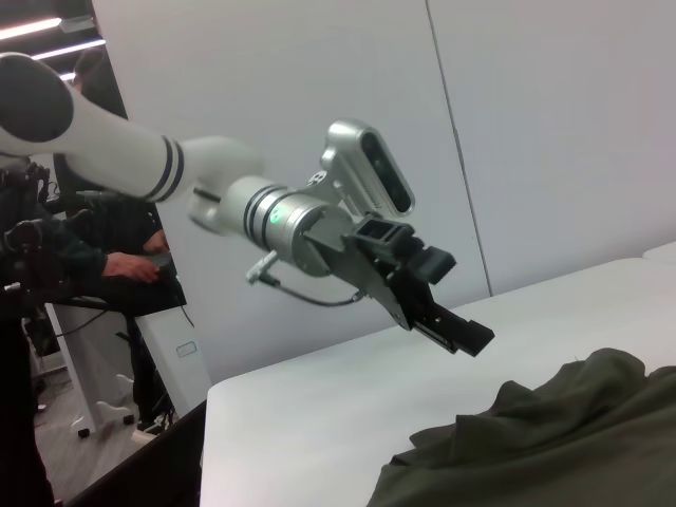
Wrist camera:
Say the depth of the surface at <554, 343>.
Approximately 65.6 cm
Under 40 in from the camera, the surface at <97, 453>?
No
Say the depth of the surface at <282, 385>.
Approximately 75.3 cm
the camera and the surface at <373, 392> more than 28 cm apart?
Yes
